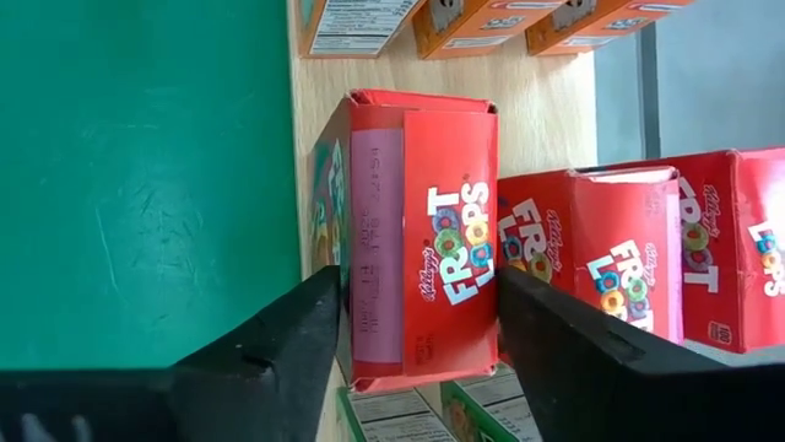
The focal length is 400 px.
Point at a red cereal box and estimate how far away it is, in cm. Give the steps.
Position in the image: (417, 233)
Edges: (404, 93), (404, 387)
Size in pixels = 387 - 93 = 294 px
Actual size ≈ 6.9 cm
Distance = focal length × actual size / size in pixels = 400 × 6.9 / 294 = 9.4 cm
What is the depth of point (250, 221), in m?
0.240
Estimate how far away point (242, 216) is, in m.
0.238
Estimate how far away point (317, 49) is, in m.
0.191
